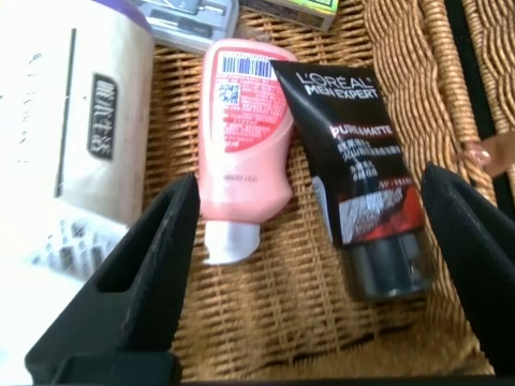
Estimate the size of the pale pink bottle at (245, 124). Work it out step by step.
Actual size ≈ 11.4 cm
Opposite edges: (241, 260), (248, 41)
Size in pixels = sqrt((248 - 241)^2 + (260 - 41)^2) = 219 px
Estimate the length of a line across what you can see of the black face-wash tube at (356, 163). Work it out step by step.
Actual size ≈ 12.1 cm
Opposite edges: (324, 67), (400, 296)
Size in pixels = sqrt((400 - 324)^2 + (296 - 67)^2) = 241 px
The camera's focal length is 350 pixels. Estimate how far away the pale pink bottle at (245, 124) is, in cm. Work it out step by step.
Distance = focal length * actual size / size in pixels = 350 * 11.4 / 219 = 18.2 cm
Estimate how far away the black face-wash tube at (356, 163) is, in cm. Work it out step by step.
Distance = focal length * actual size / size in pixels = 350 * 12.1 / 241 = 17.6 cm
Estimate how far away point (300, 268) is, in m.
0.202
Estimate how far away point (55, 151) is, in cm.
13.2
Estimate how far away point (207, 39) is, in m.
0.195
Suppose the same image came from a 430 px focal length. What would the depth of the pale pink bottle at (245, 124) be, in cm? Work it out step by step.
Distance = focal length * actual size / size in pixels = 430 * 11.4 / 219 = 22.4 cm
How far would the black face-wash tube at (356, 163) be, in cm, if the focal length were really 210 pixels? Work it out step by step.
Distance = focal length * actual size / size in pixels = 210 * 12.1 / 241 = 10.5 cm
